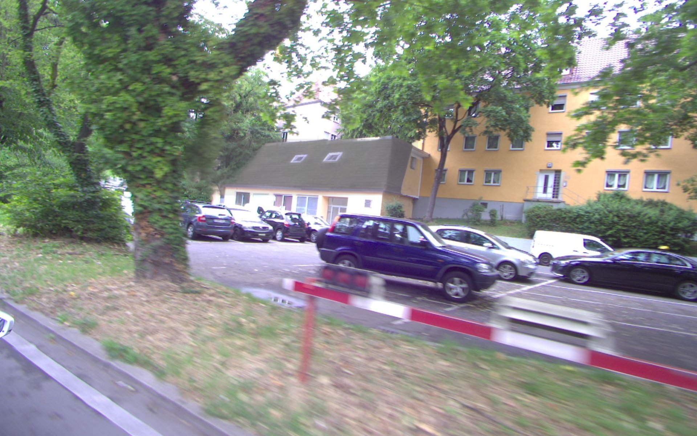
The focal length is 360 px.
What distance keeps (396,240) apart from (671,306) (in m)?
8.44

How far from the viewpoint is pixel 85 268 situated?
582 centimetres

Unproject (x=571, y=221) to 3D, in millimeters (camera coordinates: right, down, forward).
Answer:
(12816, -364, 20768)

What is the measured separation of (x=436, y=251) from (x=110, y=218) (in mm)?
7491

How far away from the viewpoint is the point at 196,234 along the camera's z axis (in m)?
14.4

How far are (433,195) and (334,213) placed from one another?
35.5ft

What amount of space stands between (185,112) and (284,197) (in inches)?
1284

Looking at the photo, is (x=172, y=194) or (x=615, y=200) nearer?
(x=172, y=194)

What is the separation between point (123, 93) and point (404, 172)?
26579 mm

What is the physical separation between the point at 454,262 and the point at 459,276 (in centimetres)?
32

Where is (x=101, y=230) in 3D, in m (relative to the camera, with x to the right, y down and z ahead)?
(-5.61, 0.06, 8.09)

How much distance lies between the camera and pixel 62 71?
13.8ft

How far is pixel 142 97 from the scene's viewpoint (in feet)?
14.1

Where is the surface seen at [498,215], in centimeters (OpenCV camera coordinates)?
(1040, -81, 2504)

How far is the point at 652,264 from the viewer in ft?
38.9

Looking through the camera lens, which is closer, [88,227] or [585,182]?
[88,227]

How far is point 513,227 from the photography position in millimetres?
25180

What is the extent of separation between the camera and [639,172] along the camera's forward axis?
23.9 m

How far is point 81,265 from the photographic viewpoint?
5887mm

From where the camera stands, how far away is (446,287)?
7.78 meters

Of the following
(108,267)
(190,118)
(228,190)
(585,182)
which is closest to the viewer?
(190,118)

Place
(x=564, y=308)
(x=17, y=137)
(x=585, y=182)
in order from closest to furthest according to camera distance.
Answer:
(x=564, y=308), (x=17, y=137), (x=585, y=182)

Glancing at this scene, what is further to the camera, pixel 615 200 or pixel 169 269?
pixel 615 200
